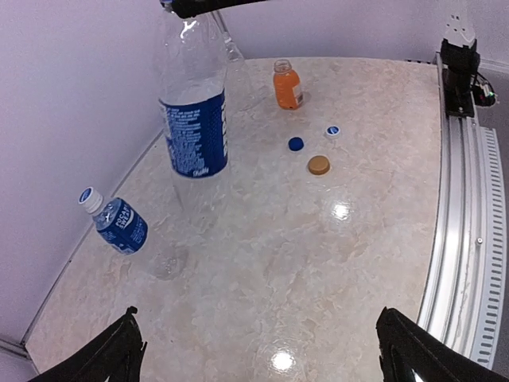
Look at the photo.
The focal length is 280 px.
(1) In a copy of this image mirrored top-to-bottom, is the tall bottle at pixel (194, 120) to the left or right of the brushed metal rail at pixel (461, 238)?
A. right B. left
Solution: B
(2) If a photographer sorted just the tall bottle at pixel (194, 120) and the brushed metal rail at pixel (461, 238) into near and far layers, would the tall bottle at pixel (194, 120) go in the background or the foreground?
A. the background B. the foreground
Solution: B
(3) If this shot were printed on clear film and looked at from the front, would the brushed metal rail at pixel (461, 238) appear on the left or right of the tall bottle at pixel (194, 120)?
A. right B. left
Solution: A
(4) Sorting by position in the frame with the lowest in the image listed first, which of the tall bottle at pixel (194, 120) or the brushed metal rail at pixel (461, 238) comes first?
A. the brushed metal rail B. the tall bottle
Solution: A
(5) If a photographer sorted just the brushed metal rail at pixel (461, 238) and the tall bottle at pixel (194, 120) into near and far layers, would the brushed metal rail at pixel (461, 238) go in the background or the foreground?
A. the background B. the foreground
Solution: A
(6) Reading the picture downward from its upper edge, which comes last, the tall bottle at pixel (194, 120) or the brushed metal rail at pixel (461, 238)?
A. the tall bottle B. the brushed metal rail
Solution: B
